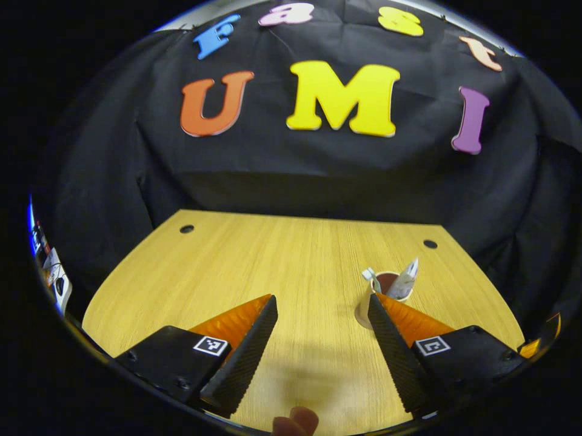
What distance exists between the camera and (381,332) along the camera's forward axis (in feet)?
0.30

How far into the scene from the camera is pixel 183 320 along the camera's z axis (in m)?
0.22

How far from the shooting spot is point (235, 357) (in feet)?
0.20

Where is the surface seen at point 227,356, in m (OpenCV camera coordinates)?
(-0.032, 0.068, 0.061)

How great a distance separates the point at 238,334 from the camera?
0.08 m

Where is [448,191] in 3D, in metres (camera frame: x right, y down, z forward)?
(0.418, -0.087, 0.390)

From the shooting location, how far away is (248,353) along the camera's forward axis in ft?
0.24

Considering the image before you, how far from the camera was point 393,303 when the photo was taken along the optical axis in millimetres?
110

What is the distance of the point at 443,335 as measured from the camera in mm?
51

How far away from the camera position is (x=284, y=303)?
0.896ft

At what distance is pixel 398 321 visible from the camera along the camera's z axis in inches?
3.40

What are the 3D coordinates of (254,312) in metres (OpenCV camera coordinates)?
(-0.027, 0.071, 0.114)
